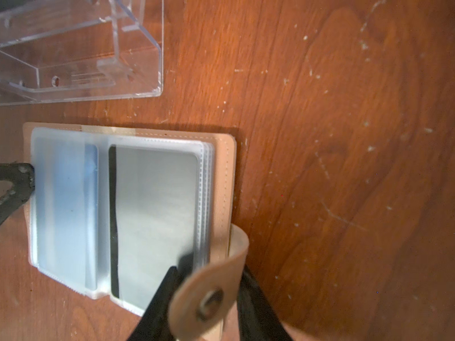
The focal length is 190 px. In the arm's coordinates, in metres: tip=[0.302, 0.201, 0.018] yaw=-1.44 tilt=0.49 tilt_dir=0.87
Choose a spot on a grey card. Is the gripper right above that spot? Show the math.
Grey card: at (155, 207)
Where the gripper would land: (205, 275)
Error right in the picture ~ -0.026 m
Error up in the picture ~ 0.031 m
Picture right, in the arm's axes = (cos(yaw), sin(yaw)) = (cos(-1.44), sin(-1.44)) = (0.130, -0.991)
Picture up, in the arm's axes = (-sin(yaw), cos(yaw)) = (0.991, 0.130)
Move = error right * picture right + error up * picture up = -0.026 * (0.130, -0.991) + 0.031 * (0.991, 0.130) = (0.027, 0.030) m
Goal = tip + move = (0.302, 0.201) + (0.027, 0.030) = (0.329, 0.231) m
Length of the move = sqrt(0.027**2 + 0.030**2) = 0.040 m
Lined up (within 0.02 m)? 0.040 >= 0.02, so no
